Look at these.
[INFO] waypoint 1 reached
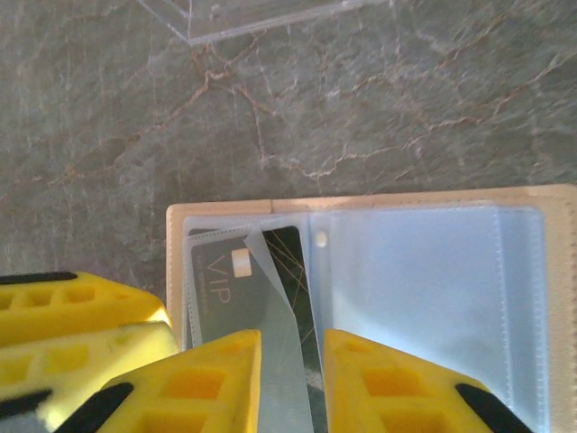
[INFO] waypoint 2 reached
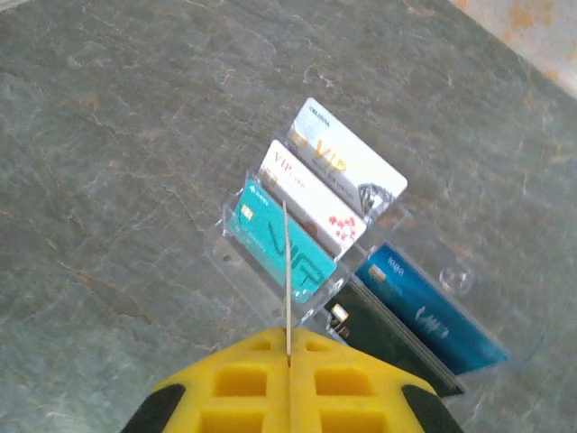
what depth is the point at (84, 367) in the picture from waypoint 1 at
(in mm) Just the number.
92
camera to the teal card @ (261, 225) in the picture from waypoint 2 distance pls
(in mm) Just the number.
258
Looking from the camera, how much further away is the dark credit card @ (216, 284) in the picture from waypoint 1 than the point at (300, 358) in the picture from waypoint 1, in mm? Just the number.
23
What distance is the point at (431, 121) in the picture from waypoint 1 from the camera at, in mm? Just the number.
118
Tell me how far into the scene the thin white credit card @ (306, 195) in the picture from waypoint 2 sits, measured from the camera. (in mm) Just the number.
236
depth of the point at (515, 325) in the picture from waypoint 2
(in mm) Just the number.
291
